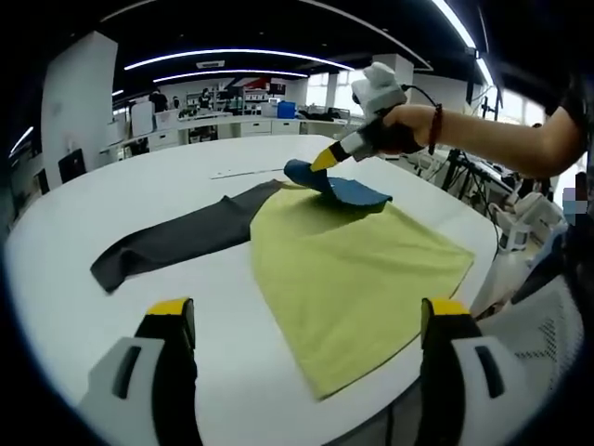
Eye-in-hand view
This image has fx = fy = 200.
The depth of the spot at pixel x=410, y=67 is 319.1 centimetres.
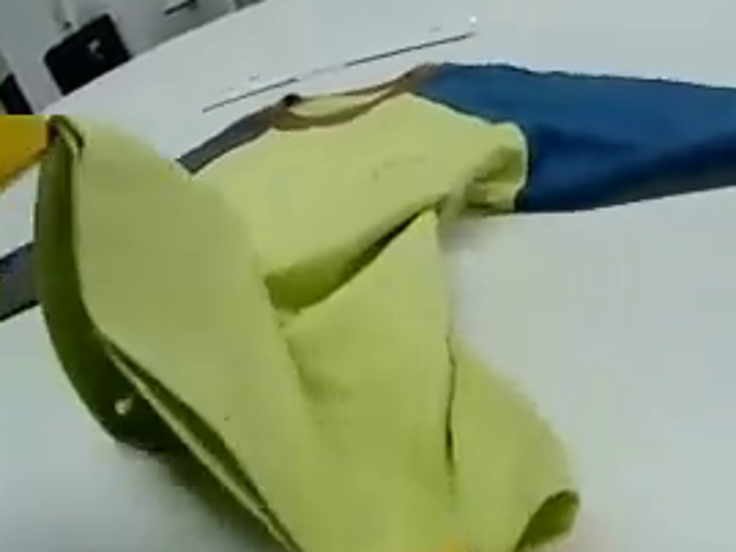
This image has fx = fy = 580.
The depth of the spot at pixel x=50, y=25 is 250.2 centimetres.
